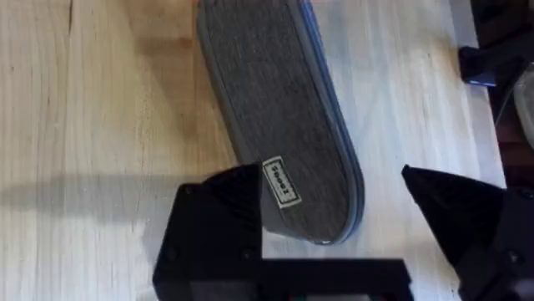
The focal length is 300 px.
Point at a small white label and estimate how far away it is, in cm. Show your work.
Location: (281, 183)
Edge pixels: (269, 159), (291, 206)
Span in the image = √((291 − 269)² + (206 − 159)²) = 52 px
Actual span ≈ 3.8 cm
Depth = focal length × actual span / span in the image = 300 × 3.8 / 52 = 21.9 cm
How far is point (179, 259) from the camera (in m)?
0.120
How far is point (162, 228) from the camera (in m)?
0.230
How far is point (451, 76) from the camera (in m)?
0.364
